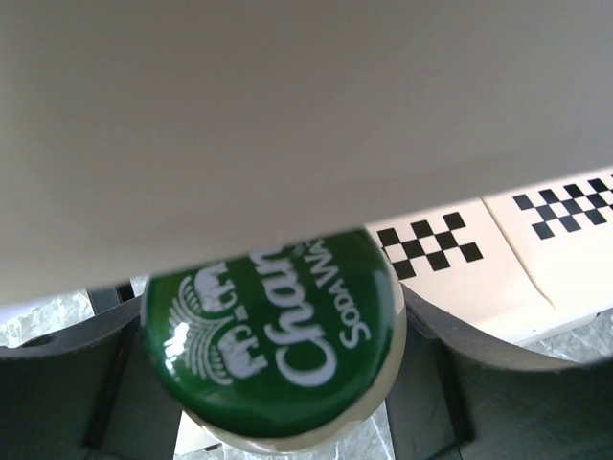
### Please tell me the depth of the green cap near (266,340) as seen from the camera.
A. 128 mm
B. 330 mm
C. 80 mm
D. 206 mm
C. 80 mm

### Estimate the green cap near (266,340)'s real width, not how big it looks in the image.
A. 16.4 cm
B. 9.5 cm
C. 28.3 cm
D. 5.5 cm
D. 5.5 cm

